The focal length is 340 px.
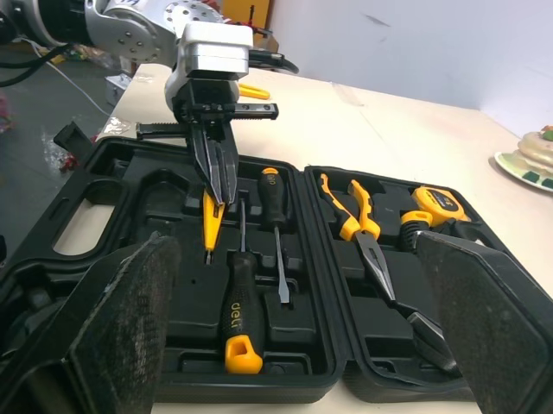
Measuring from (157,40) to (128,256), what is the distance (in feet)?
0.937

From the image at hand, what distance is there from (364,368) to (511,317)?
0.472 feet

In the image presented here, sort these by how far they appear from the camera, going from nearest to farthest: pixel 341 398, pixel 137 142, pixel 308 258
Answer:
pixel 341 398 → pixel 308 258 → pixel 137 142

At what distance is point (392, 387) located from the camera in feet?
0.598

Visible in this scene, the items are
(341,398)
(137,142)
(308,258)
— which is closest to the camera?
(341,398)

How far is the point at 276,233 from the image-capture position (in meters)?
0.269

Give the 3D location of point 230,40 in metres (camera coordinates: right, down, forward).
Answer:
(-0.032, -0.113, 0.226)

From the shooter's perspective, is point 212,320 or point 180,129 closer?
point 212,320

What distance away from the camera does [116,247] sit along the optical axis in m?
0.222

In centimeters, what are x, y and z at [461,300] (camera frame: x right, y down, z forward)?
(4.2, 2.1, 7.7)

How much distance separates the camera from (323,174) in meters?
0.349

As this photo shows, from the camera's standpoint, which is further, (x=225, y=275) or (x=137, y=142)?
(x=137, y=142)

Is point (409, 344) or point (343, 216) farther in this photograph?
point (343, 216)

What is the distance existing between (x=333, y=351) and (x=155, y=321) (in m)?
0.138

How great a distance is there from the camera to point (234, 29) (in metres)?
0.226

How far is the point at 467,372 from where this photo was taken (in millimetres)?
76

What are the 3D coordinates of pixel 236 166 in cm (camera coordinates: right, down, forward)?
(-3.5, -3.5, 28.3)

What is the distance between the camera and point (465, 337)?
76 mm

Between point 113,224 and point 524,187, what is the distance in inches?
22.27

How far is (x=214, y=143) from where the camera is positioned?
0.913 ft

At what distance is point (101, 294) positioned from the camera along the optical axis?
0.202 ft

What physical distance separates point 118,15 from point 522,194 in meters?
0.552

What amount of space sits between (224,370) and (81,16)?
0.310 meters
